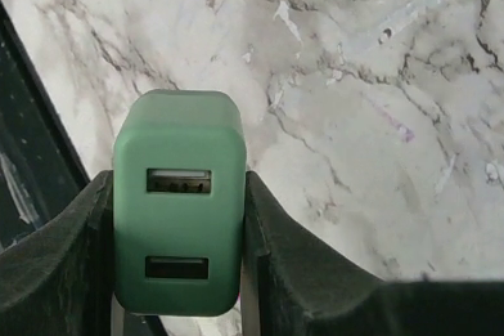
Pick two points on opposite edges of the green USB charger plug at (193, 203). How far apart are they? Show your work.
Real size ~ 2.6 cm
Endpoints: (113, 203), (243, 203)
Size in pixels = 243 - 113 = 130 px
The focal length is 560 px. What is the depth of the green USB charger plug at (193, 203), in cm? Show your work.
Distance from the camera = focal length * real size / size in pixels = 560 * 2.6 / 130 = 11.2 cm
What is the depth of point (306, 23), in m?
0.227
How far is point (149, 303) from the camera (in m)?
0.115
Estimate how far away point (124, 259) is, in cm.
11.3
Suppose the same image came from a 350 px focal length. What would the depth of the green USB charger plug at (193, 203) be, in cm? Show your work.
Distance from the camera = focal length * real size / size in pixels = 350 * 2.6 / 130 = 7.0 cm
